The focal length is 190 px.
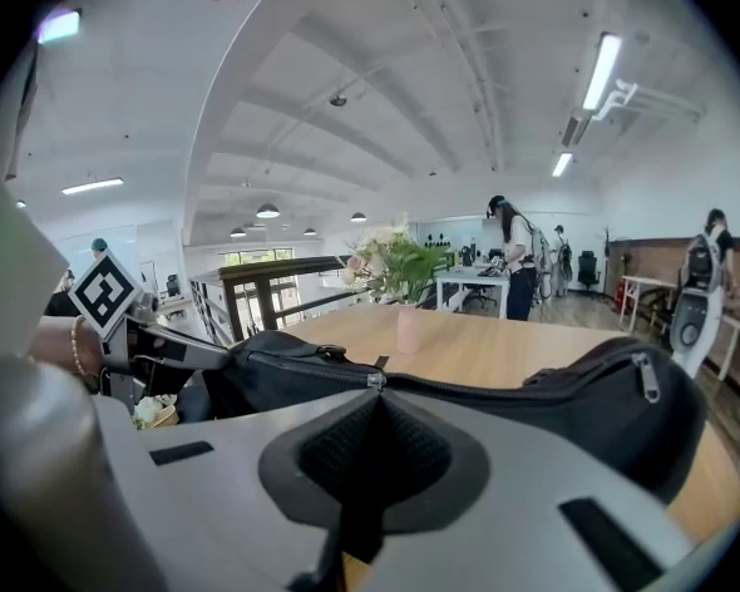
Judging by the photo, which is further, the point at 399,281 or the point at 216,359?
the point at 399,281

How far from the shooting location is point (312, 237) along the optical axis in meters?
6.629

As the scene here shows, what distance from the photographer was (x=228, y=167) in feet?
11.119

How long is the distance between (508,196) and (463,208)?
135.0cm

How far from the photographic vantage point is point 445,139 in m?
3.474

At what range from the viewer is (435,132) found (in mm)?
3235

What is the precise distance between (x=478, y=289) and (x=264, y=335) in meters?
3.940

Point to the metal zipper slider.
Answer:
[375,381]

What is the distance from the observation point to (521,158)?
10.907ft

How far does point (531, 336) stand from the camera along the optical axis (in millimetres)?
446

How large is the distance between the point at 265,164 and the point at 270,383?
5423mm

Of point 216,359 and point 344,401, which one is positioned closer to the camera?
point 344,401

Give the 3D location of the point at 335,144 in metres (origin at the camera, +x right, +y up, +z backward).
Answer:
(-0.831, 3.505, -3.714)

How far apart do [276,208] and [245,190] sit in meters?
1.743

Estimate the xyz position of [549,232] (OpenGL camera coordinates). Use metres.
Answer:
(4.604, 1.670, -3.584)

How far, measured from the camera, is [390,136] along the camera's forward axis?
11.571 ft

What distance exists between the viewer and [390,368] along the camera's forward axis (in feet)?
1.331

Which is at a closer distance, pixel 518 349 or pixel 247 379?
pixel 247 379
